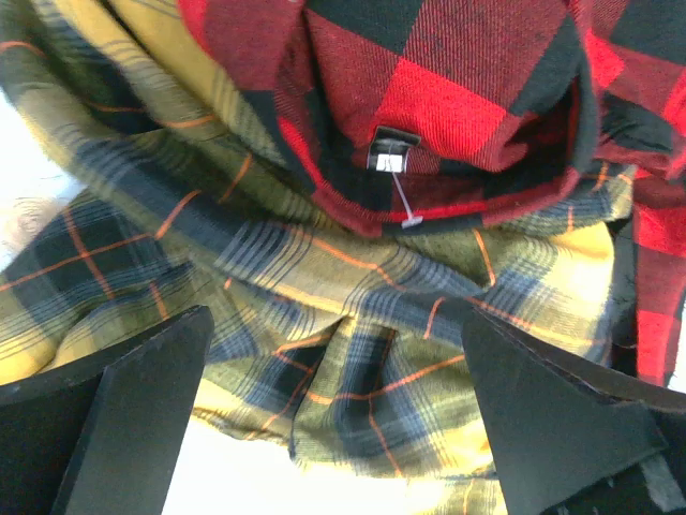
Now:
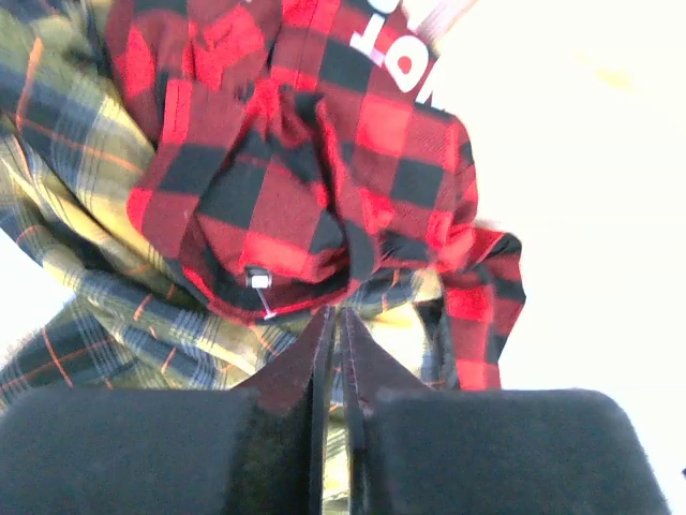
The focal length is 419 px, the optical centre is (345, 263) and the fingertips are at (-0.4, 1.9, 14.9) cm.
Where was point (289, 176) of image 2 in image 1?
out of view
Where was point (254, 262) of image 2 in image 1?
[401, 121]
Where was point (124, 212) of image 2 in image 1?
[176, 3]
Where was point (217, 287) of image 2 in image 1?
[324, 163]
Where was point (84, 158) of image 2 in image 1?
out of view
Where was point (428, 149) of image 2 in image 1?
out of view
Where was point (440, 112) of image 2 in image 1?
out of view
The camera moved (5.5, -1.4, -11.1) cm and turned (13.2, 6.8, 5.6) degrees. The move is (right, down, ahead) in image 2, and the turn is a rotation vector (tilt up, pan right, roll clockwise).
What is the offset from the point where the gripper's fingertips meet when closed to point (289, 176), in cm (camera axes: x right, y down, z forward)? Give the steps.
In image 1: out of view, so can't triangulate
Depth ≈ 25.4 cm
Right of the camera = (x - centre x) * depth / focal length = (289 - 345) * 25.4 / 419 = -3.4 cm
Down from the camera = (y - centre y) * depth / focal length = (176 - 263) * 25.4 / 419 = -5.3 cm
From the fingertips = (right, down, depth) - fingertips = (-3.4, -5.3, 25.4) - (-0.4, 1.9, 14.9) = (-3.0, -7.2, 10.5) cm
Would the fingertips close on that exact spot? no
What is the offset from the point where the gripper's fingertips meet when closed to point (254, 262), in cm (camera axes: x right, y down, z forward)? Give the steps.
In image 1: (401, 121)
Lens distortion: small
Corrected for the turn = (401, 121) rotated by (-13.2, -6.8, -5.6) degrees = (341, 221)
Disparity in x = 341 - 254 = 87 px
Pixels from centre = 341 - 345 = -4 px
Depth = (focal length * move right - pixels from centre * move ahead) / disparity = (419 * 5.5 - (-4) * (-11.1)) / 87 = (2304.5 - 44.4) / 87 = 2260.1 / 87 = 26.0 cm
Right of the camera = (x - centre x) * depth / focal length = (254 - 345) * 26.0 / 419 = -5.6 cm
Down from the camera = (y - centre y) * depth / focal length = (262 - 263) * 26.0 / 419 = -0.1 cm
From the fingertips = (right, down, depth) - fingertips = (-5.6, -0.1, 26.0) - (-0.4, 1.9, 14.9) = (-5.2, -2.0, 11.1) cm
Would the fingertips close on that exact spot? no
